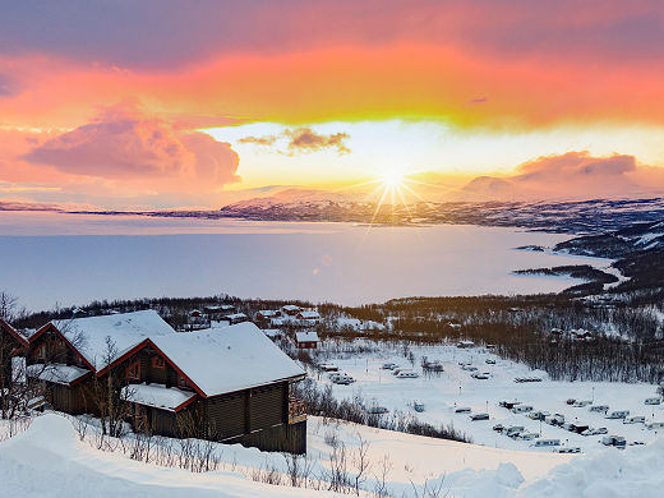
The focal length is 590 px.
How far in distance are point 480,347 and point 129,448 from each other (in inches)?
2166

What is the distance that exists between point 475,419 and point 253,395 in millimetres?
24770

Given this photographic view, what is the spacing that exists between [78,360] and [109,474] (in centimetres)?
1856

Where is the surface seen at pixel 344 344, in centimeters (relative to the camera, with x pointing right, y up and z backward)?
(130, -1046, -6428)

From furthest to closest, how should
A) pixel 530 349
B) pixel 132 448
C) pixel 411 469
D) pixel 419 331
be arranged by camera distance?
pixel 419 331, pixel 530 349, pixel 411 469, pixel 132 448

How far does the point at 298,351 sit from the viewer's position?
59.2 meters

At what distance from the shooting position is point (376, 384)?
4999cm

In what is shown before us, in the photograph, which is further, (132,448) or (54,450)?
(132,448)

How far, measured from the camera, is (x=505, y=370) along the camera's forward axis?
5613 centimetres

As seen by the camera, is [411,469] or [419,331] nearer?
[411,469]

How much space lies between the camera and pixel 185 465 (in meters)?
11.1

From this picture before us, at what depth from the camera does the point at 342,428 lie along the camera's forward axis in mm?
29274

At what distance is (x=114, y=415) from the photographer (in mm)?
21565

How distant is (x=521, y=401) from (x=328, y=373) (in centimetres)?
1612

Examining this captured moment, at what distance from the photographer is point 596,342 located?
64367mm

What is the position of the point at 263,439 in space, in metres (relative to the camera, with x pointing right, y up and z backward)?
(-2.66, -7.43, -22.66)

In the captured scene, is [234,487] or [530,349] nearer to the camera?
[234,487]

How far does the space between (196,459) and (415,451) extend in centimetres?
1364

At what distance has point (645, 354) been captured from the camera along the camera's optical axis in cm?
5857

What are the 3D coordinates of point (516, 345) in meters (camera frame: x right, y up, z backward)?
(19.72, -10.36, -63.55)

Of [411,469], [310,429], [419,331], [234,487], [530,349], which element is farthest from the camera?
[419,331]

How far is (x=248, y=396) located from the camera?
2223 centimetres

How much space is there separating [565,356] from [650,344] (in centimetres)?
1195
